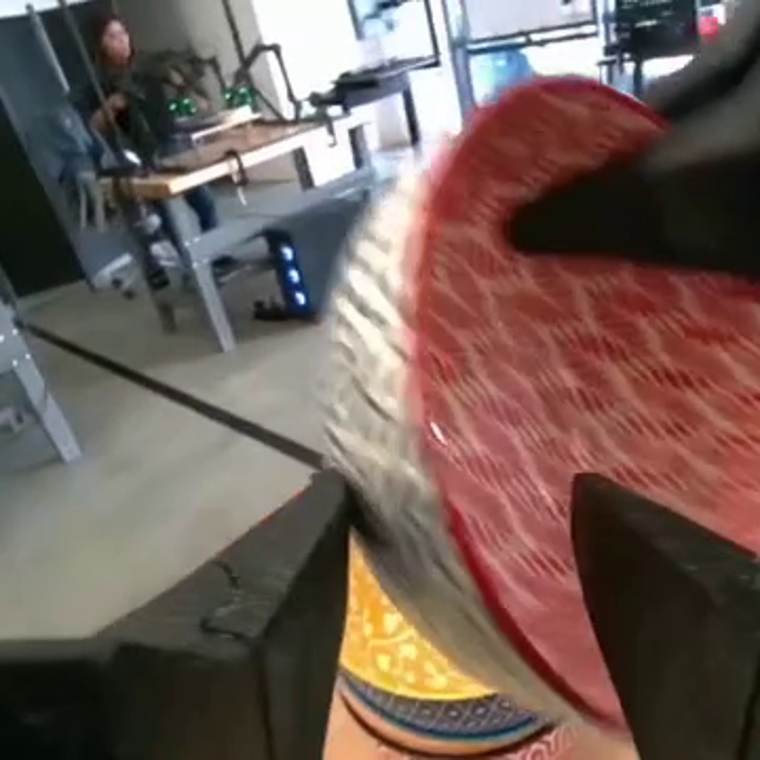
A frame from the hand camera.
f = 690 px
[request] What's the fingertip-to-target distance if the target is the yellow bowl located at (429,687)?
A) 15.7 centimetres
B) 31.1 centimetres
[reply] A
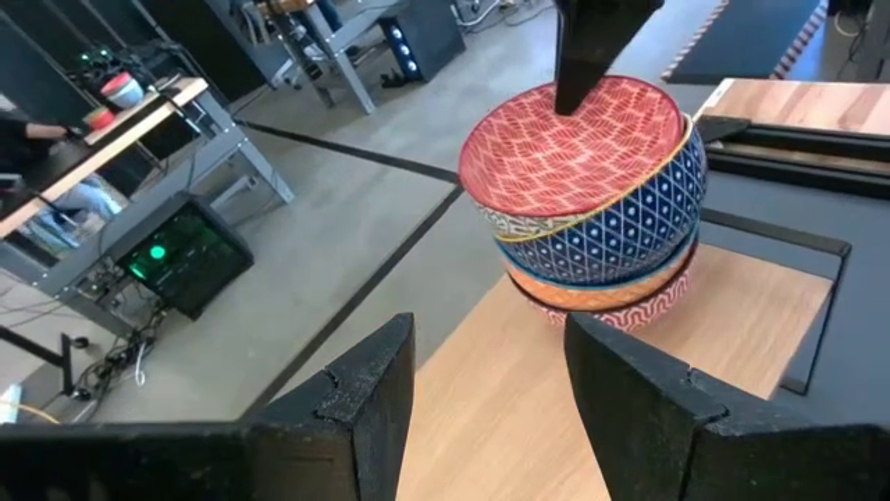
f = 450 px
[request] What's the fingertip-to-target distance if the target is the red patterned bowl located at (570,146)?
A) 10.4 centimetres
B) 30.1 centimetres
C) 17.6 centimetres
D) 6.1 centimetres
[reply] C
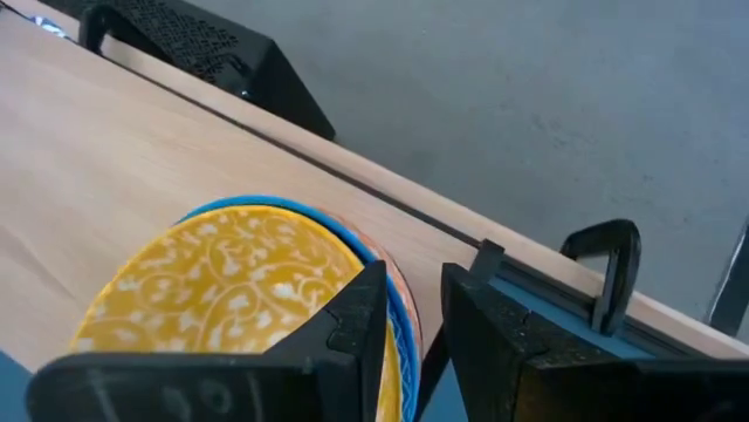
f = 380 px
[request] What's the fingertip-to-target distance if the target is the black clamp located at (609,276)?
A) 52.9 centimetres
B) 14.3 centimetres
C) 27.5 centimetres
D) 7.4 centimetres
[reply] C
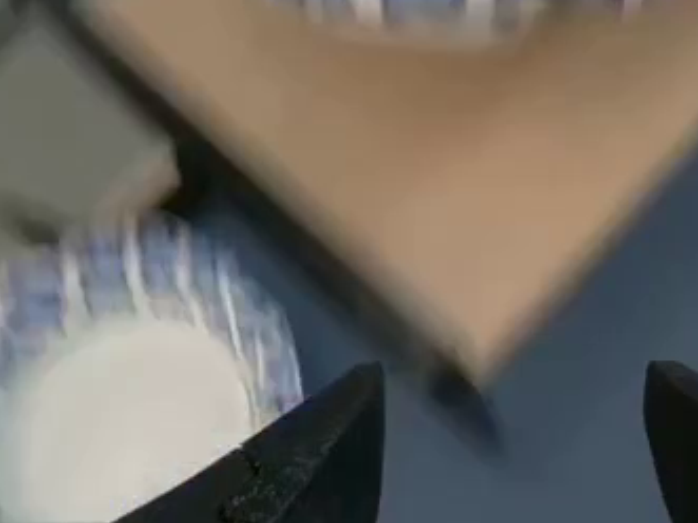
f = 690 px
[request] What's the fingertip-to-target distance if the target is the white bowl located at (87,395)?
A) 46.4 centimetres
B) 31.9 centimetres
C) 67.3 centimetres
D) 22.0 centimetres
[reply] B
